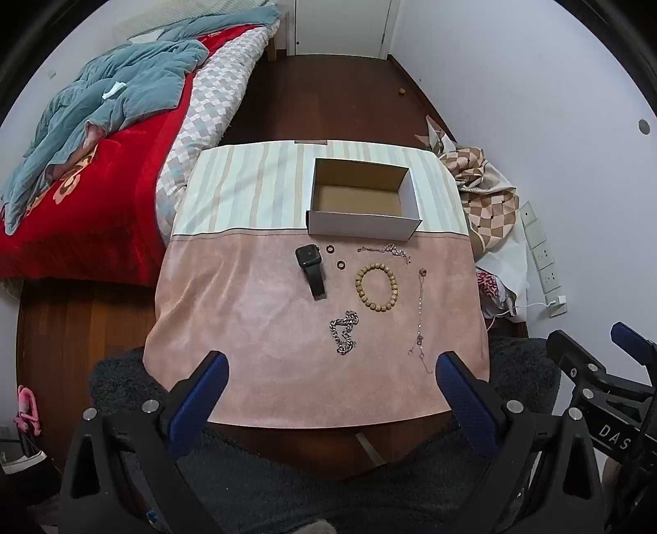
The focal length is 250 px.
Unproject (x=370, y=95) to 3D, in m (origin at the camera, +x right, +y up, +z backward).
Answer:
(0.268, 1.235, -1.349)

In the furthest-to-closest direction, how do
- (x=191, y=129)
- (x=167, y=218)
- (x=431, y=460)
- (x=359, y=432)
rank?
(x=359, y=432) → (x=191, y=129) → (x=167, y=218) → (x=431, y=460)

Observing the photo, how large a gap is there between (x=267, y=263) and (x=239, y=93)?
665 millimetres

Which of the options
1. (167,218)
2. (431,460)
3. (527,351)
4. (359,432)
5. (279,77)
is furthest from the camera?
(279,77)

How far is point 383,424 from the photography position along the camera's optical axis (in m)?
0.32

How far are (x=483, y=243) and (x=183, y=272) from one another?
0.84 meters

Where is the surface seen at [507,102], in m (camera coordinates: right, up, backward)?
(0.733, 0.733, -0.652)

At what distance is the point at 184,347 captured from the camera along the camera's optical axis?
13.19 inches

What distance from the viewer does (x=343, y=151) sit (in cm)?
50.1

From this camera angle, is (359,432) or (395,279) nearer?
(395,279)

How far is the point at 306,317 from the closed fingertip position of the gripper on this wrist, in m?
0.24

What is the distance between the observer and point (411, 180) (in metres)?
0.40

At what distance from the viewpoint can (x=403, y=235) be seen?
1.356ft

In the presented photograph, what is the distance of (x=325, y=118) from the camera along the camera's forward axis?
1.20 metres

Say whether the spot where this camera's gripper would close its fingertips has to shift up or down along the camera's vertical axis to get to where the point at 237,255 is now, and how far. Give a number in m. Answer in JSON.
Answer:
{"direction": "up", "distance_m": 0.073}

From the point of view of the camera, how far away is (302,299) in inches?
15.00

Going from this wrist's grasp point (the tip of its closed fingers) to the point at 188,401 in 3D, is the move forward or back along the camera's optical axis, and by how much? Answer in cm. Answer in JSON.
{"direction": "back", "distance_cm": 6.0}

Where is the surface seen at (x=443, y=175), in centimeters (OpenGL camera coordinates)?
(25.8, 23.7, -50.0)

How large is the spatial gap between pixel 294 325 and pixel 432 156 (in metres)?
0.49

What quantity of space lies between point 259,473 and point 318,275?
287 millimetres

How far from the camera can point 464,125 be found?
1012mm

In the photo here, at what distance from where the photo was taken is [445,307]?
39.5 centimetres

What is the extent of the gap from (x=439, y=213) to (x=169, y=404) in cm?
51.2

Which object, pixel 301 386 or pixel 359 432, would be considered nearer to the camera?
pixel 301 386

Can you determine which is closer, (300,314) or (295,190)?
(300,314)

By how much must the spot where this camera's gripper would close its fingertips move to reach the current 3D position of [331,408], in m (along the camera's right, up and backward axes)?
(0.001, -0.150, -0.197)

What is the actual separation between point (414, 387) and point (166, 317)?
0.40 m
